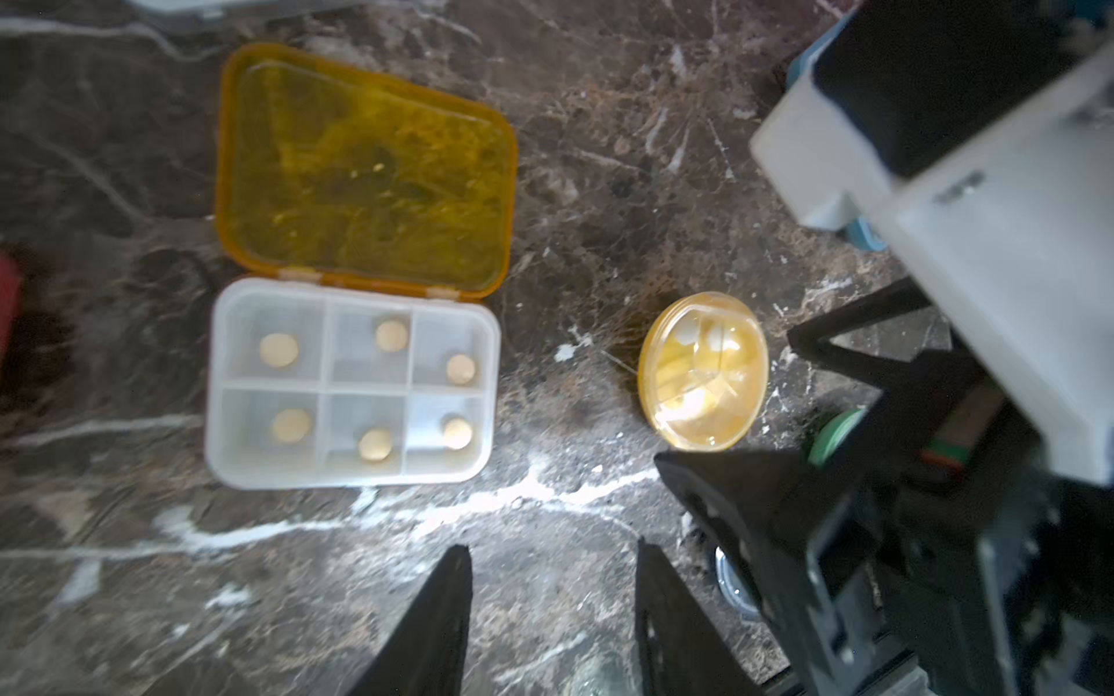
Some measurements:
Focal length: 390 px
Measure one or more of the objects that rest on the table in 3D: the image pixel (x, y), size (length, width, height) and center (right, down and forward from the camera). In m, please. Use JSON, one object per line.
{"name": "pill organizer box", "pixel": [374, 211], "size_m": [0.143, 0.101, 0.015], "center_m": [-0.070, -0.025, 0.146]}
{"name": "clear plastic container", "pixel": [393, 390], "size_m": [0.093, 0.066, 0.016], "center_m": [-0.071, 0.014, 0.147]}

